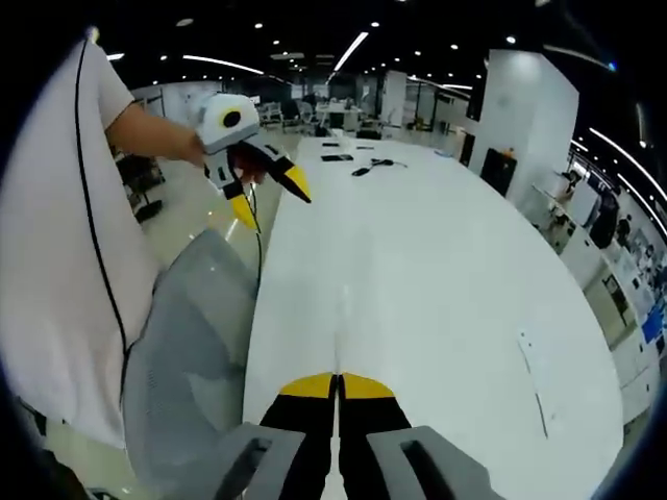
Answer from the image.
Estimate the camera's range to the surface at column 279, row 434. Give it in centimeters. about 5.1 cm
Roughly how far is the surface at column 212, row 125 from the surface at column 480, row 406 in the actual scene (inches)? about 22.8 in
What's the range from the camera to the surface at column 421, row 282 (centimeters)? about 47.7 cm
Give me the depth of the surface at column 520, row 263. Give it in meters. about 0.552 m
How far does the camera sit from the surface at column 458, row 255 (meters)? about 0.551 m
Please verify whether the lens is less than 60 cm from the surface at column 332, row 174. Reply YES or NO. NO
